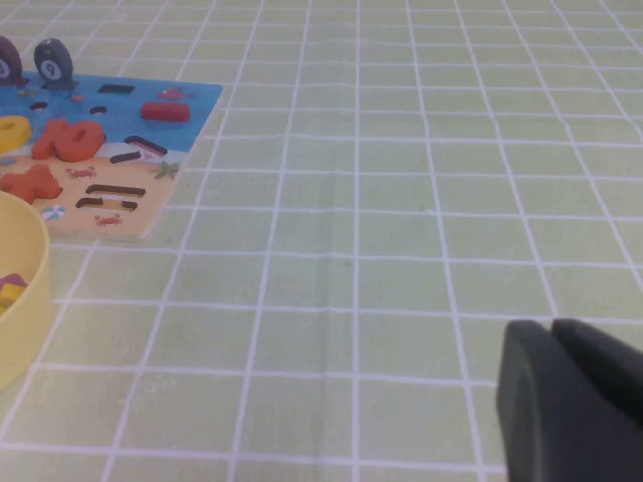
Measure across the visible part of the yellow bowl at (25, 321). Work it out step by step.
Physical span: about 8.0 cm
Opposite edges: (26, 203), (26, 369)
Span in pixels = 369 - 203 = 166 px
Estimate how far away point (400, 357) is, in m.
0.29
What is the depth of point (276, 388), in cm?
27.4
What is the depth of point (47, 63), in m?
0.47
